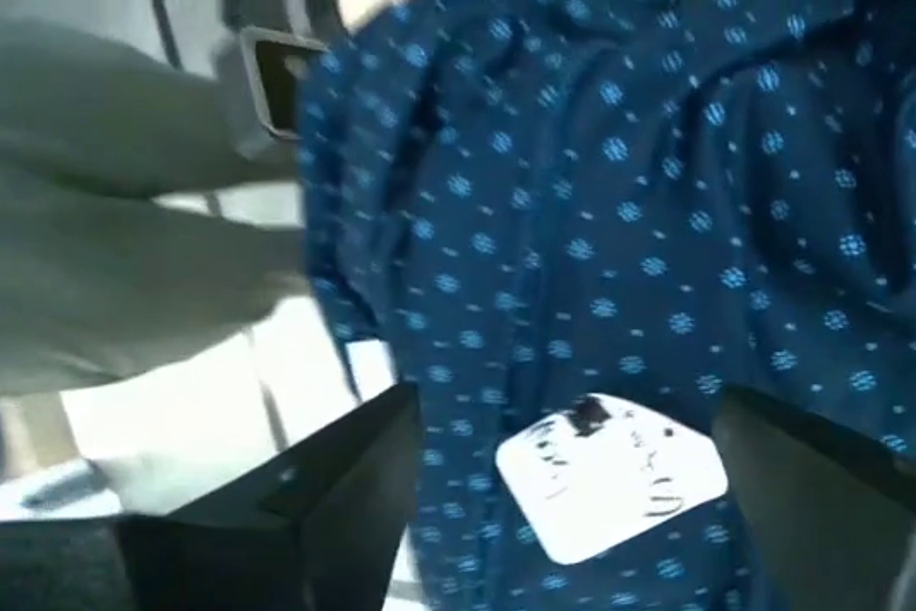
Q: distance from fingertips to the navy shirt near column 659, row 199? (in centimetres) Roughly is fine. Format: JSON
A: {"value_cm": 5}
